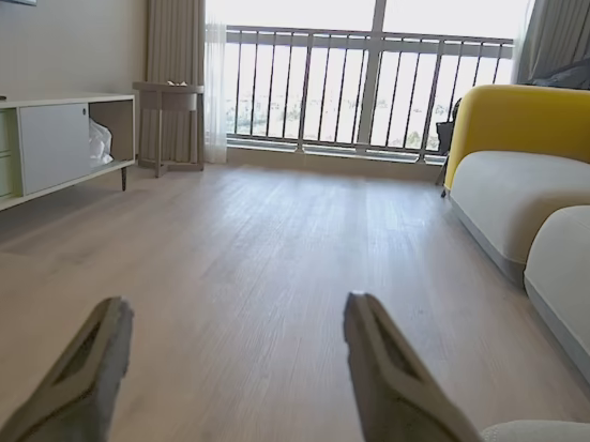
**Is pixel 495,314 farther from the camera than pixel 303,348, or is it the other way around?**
pixel 495,314

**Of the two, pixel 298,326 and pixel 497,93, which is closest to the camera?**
pixel 298,326

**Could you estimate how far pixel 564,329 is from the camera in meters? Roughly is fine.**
1.3 m

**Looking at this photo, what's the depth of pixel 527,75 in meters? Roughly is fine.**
3.5 m

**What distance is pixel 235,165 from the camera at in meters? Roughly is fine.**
3.7 m

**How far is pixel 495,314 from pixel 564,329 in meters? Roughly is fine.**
0.3 m

